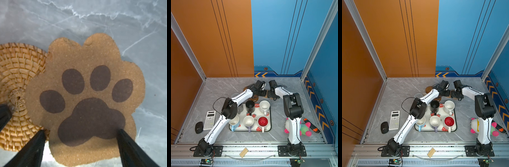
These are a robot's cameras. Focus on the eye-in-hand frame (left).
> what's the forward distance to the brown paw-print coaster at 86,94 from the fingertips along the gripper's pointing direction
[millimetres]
Roughly 15 mm.
